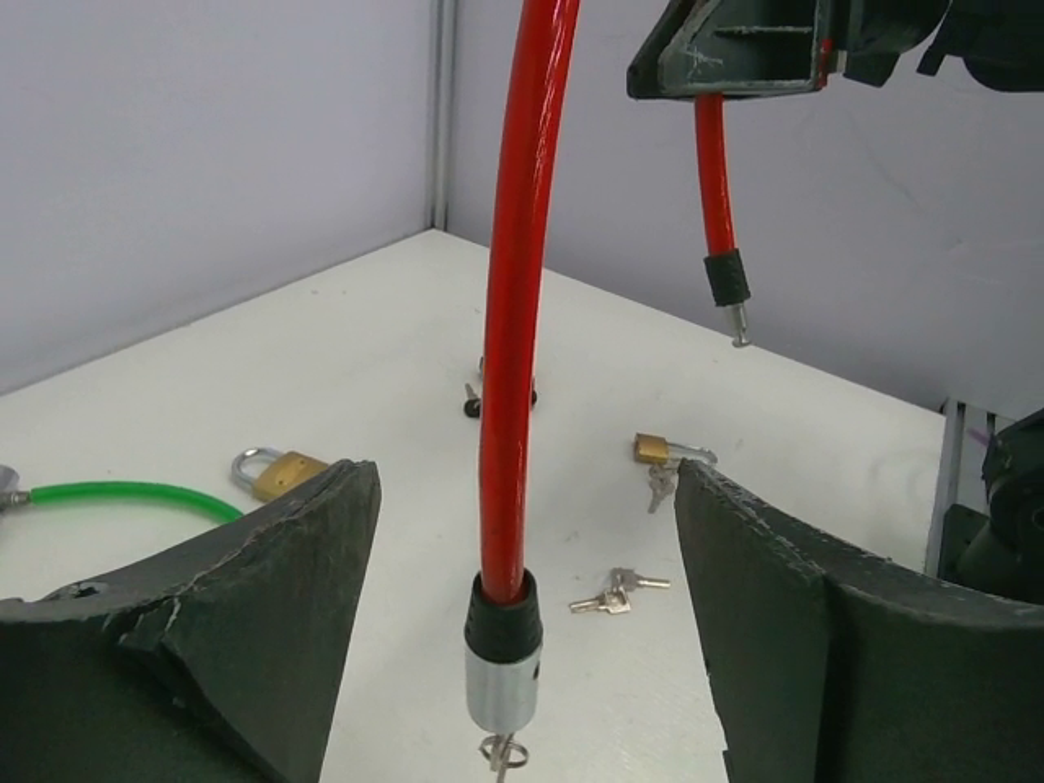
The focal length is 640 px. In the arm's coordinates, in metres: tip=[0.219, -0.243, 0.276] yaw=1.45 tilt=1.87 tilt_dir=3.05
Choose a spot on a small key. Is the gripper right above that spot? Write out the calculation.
Small key: pixel (614, 602)
Spot straight below the gripper: (513, 552)
Offset right in the image ~ 0.085 m
Offset up in the image ~ 0.173 m (as if seen from straight overhead; perspective puts the point's pixel below the landing spot)
Image right, in the arm's axes = (cos(yaw), sin(yaw)) = (cos(1.45), sin(1.45)) = (0.121, 0.993)
Image up, in the arm's axes = (-sin(yaw), cos(yaw)) = (-0.993, 0.121)
Move = offset right * image right + offset up * image up = 0.085 * (0.121, 0.993) + 0.173 * (-0.993, 0.121) = (-0.162, 0.105) m
Goal = tip + move = (0.219, -0.243) + (-0.162, 0.105) = (0.057, -0.138) m
Length of the move = sqrt((-0.162)**2 + 0.105**2) = 0.193 m
Lined up (within 0.02 m)? 0.193 >= 0.02, so no
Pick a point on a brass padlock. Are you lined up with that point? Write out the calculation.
Brass padlock: pixel (287, 468)
Spot straight below the gripper: (513, 552)
Offset right in the image ~ -0.159 m
Offset up in the image ~ 0.257 m
Image right, in the arm's axes = (cos(yaw), sin(yaw)) = (cos(1.45), sin(1.45)) = (0.121, 0.993)
Image up, in the arm's axes = (-sin(yaw), cos(yaw)) = (-0.993, 0.121)
Move = offset right * image right + offset up * image up = -0.159 * (0.121, 0.993) + 0.257 * (-0.993, 0.121) = (-0.274, -0.127) m
Goal = tip + move = (0.219, -0.243) + (-0.274, -0.127) = (-0.055, -0.370) m
Length of the move = sqrt((-0.274)**2 + (-0.127)**2) = 0.302 m
Lined up (within 0.02 m)? 0.302 >= 0.02, so no
